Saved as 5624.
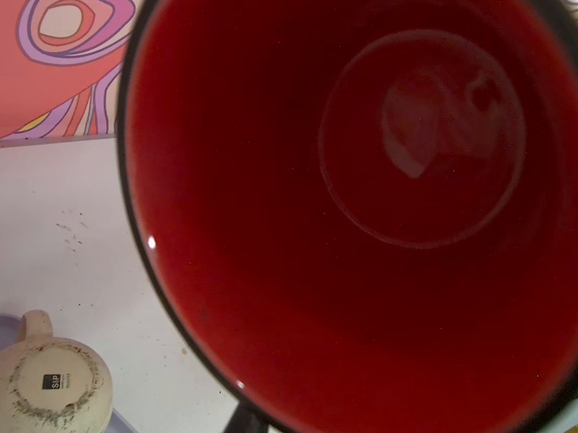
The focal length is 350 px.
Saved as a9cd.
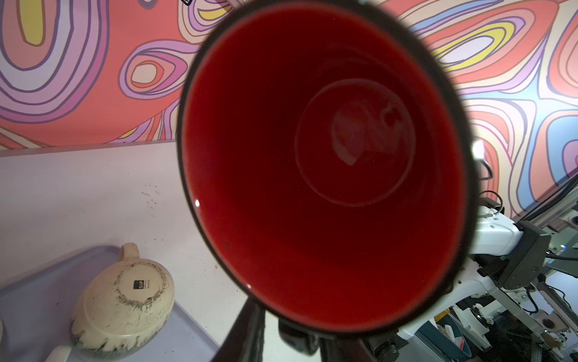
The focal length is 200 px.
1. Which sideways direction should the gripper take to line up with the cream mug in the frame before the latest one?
Left
